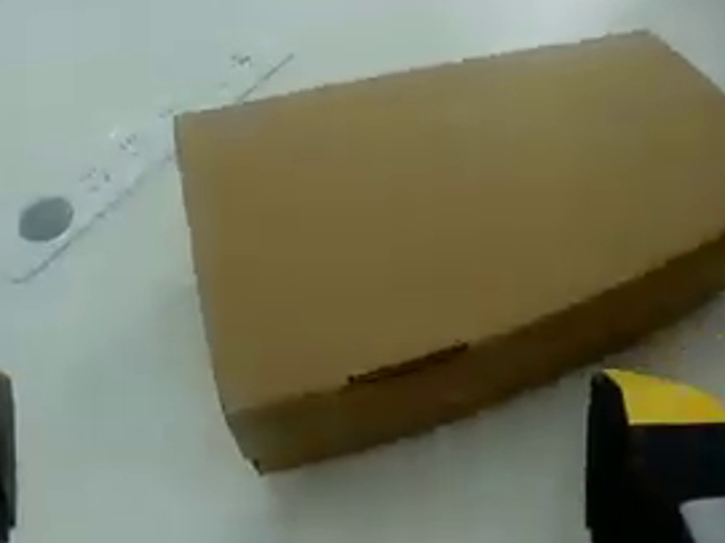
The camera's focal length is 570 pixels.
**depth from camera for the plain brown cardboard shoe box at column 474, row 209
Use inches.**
8.7 in

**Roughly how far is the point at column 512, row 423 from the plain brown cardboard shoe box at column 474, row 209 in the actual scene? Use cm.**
11.3 cm

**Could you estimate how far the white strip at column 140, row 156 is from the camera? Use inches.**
14.6 in

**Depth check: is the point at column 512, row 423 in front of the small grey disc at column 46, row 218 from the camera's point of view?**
yes

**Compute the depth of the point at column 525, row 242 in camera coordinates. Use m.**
0.211 m

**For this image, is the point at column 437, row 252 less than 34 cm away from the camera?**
yes

